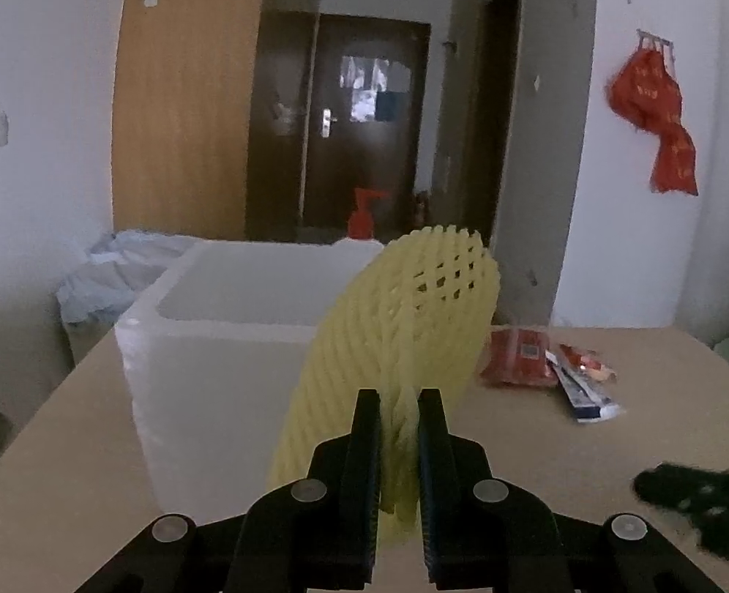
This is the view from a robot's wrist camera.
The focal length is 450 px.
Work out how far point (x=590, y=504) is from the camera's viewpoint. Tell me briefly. About 1 foot.
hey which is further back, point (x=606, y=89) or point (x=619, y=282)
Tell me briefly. Farther: point (x=619, y=282)
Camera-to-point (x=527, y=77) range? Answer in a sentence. The camera is 7 feet from point (x=527, y=77).
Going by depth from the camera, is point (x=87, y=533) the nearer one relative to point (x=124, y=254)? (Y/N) Y
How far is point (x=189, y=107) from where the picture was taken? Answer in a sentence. It's 5 feet away.
